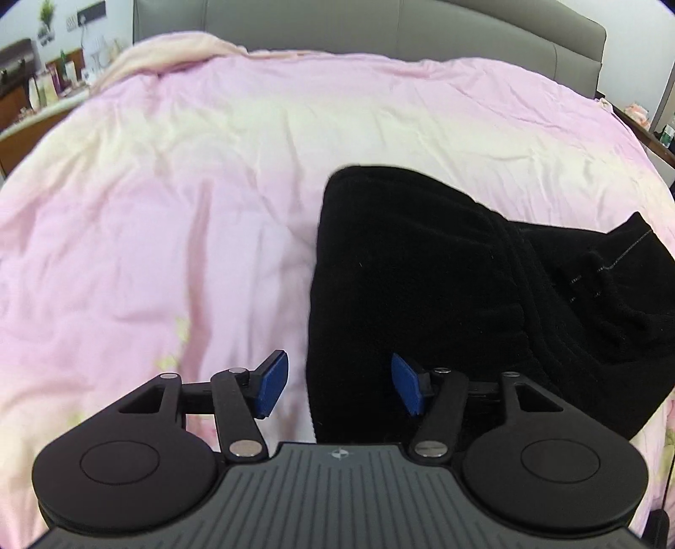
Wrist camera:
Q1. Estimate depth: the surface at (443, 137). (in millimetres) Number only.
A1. 429

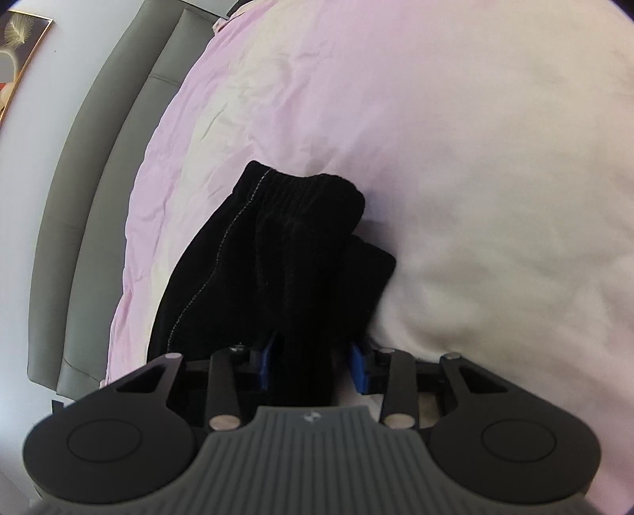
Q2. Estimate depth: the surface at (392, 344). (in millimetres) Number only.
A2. 124

